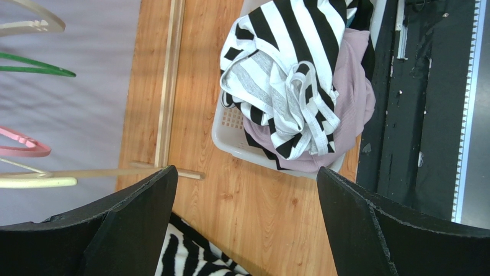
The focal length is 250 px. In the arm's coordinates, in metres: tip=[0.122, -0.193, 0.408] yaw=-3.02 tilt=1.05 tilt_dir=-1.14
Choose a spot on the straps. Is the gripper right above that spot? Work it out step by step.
Straps: at (304, 109)
Spot straight below the gripper: (339, 167)
Offset right in the picture: about -0.008 m
Offset up in the picture: about 0.074 m
Picture right, in the arm's axes = (cos(yaw), sin(yaw)) = (cos(-3.02), sin(-3.02)) = (-0.993, -0.121)
Picture up, in the arm's axes = (-sin(yaw), cos(yaw)) = (0.121, -0.993)
Move = offset right * picture right + offset up * picture up = -0.008 * (-0.993, -0.121) + 0.074 * (0.121, -0.993) = (0.017, -0.073) m
Target = tip + move = (0.122, -0.193) + (0.017, -0.073) = (0.139, -0.266) m
Length of the move = sqrt(0.017^2 + (-0.073)^2) = 0.075 m
Lined up (within 0.02 m)? 0.075 >= 0.02, so no
